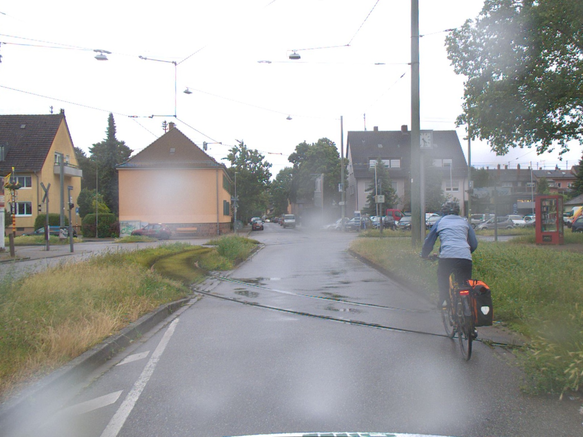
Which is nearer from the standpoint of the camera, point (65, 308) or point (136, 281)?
point (65, 308)

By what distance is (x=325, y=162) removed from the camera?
256ft

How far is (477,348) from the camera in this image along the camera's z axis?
234 inches

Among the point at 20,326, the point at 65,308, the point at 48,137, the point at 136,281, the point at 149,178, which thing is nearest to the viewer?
the point at 20,326

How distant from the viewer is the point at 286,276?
15.9m

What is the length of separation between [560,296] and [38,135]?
222 ft

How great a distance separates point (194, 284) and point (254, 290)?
1897 mm

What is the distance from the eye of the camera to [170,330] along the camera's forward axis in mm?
8330

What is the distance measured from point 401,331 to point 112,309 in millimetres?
3905

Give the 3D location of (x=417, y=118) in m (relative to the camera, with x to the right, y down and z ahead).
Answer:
(4.13, -3.13, 19.14)

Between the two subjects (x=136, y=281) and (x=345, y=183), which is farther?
(x=345, y=183)

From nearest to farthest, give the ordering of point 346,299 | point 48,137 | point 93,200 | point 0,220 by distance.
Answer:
point 346,299 → point 0,220 → point 48,137 → point 93,200

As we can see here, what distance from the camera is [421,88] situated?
63.0 ft

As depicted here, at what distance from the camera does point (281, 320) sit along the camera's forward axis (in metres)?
8.92

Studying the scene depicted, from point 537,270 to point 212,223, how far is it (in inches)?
2037

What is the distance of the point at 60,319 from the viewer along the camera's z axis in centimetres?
721

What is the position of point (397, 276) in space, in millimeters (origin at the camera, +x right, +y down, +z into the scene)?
(2645, 1379, 14624)

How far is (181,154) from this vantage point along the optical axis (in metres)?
61.5

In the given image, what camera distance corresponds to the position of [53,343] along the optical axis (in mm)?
6290

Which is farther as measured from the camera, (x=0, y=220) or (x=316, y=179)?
(x=316, y=179)

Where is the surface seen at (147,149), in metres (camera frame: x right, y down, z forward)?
(-14.97, -6.86, 61.70)

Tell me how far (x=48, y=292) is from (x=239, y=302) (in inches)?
142

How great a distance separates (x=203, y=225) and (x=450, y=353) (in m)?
55.7
